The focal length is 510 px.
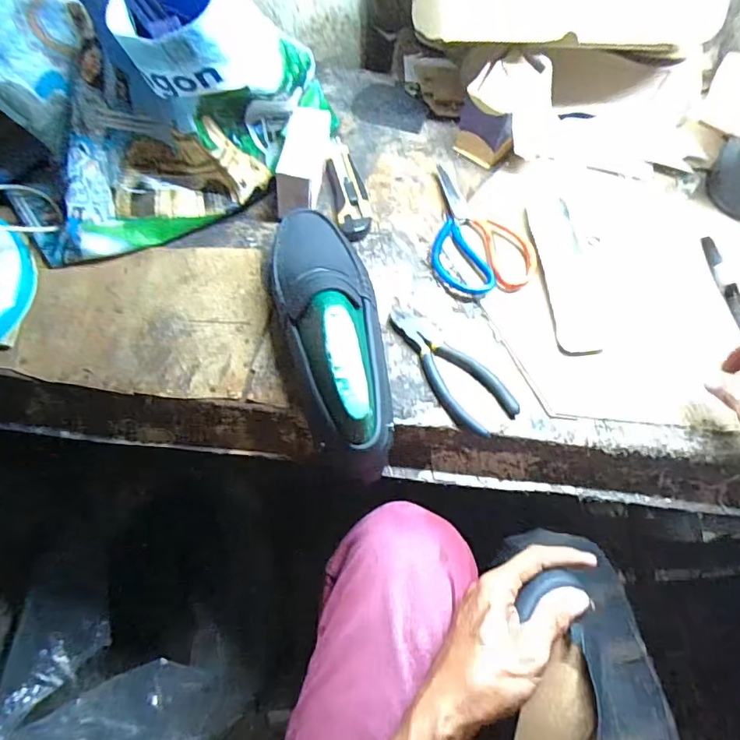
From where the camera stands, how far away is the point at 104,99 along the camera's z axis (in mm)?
463

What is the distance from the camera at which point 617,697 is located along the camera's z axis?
410 millimetres

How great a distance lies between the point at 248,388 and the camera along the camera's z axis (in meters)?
0.470

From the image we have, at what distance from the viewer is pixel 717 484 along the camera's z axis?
1.579 ft

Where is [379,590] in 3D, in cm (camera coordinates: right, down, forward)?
(0.8, 18.2, 42.1)

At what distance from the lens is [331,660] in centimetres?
41.4

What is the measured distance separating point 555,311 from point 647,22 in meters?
0.524

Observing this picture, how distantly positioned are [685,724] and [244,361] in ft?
3.142

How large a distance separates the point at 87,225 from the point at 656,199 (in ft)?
2.019

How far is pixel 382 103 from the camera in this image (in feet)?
2.194

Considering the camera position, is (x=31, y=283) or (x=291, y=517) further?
(x=291, y=517)

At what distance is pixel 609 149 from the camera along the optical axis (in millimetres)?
624

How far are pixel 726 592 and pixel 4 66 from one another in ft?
4.131

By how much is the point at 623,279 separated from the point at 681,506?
234mm

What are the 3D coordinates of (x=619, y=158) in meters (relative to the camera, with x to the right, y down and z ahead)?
(0.303, -0.257, 0.620)

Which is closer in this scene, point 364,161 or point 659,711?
point 659,711

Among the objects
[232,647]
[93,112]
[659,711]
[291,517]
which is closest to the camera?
[659,711]

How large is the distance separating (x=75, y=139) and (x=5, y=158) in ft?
0.574

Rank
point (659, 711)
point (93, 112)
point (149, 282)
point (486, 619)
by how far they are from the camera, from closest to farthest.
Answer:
point (486, 619)
point (659, 711)
point (93, 112)
point (149, 282)

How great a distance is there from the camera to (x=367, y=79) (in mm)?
699

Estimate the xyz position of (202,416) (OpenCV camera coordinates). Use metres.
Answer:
(-0.160, 0.044, 0.488)

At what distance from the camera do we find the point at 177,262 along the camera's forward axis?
1.751 feet

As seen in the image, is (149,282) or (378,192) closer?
(149,282)
